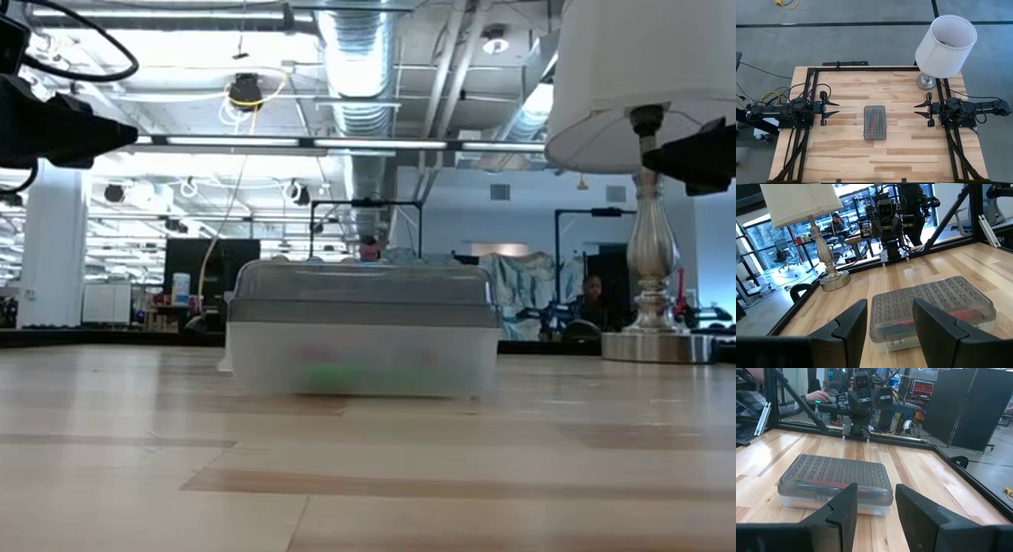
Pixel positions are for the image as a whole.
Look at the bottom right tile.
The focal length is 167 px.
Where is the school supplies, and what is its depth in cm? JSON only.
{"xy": [817, 486], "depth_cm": 28.8}
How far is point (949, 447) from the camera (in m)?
4.019
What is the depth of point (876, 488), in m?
0.302
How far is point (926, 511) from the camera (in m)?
0.068
